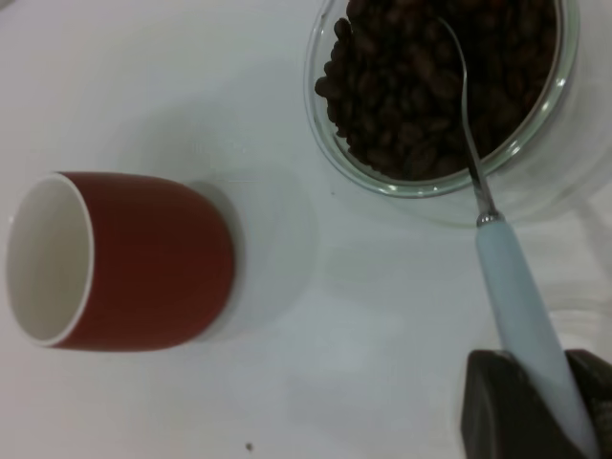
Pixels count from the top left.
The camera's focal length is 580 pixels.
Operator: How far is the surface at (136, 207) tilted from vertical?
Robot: 6 degrees
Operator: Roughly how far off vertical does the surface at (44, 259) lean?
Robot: 21 degrees
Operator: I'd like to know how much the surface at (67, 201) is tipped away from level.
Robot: 51 degrees
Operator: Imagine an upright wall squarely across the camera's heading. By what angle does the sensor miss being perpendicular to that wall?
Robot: 37 degrees
